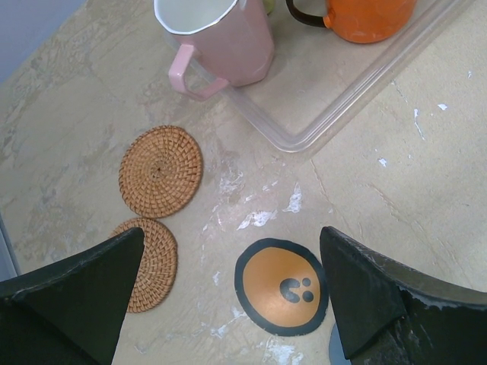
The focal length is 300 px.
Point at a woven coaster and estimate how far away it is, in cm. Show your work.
Position in the image: (161, 169)
Opposite edges: (127, 205), (193, 139)
Size in the image = sqrt((193 - 127)^2 + (205 - 139)^2) = 93 px
True size: about 10.6 cm
Distance from the camera = focal length * true size / size in the image = 300 * 10.6 / 93 = 34.2 cm
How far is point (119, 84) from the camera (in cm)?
39.1
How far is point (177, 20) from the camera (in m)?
0.25
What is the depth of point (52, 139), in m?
0.41
